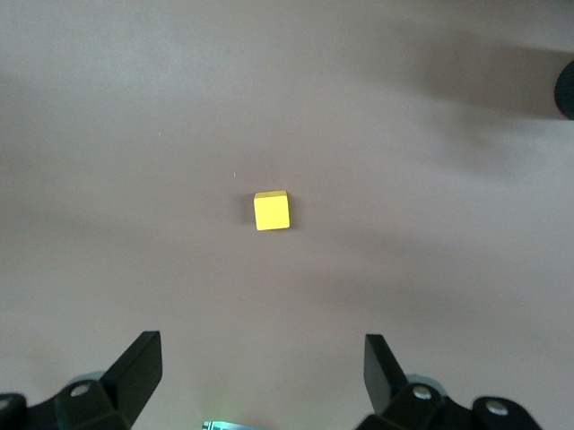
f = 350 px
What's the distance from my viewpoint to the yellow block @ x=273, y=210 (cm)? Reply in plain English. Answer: In this image, the depth of the yellow block @ x=273, y=210 is roughly 51.7 cm.
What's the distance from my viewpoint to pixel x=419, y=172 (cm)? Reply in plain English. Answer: In this image, the depth of pixel x=419, y=172 is roughly 55.3 cm.
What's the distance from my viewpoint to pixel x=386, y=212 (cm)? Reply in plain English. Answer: In this image, the depth of pixel x=386, y=212 is roughly 56.8 cm.
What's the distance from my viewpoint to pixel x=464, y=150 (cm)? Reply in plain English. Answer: In this image, the depth of pixel x=464, y=150 is roughly 54.5 cm.
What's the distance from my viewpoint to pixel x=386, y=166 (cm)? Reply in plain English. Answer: In this image, the depth of pixel x=386, y=166 is roughly 55.0 cm.
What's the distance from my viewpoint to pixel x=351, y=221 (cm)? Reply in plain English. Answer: In this image, the depth of pixel x=351, y=221 is roughly 57.1 cm.
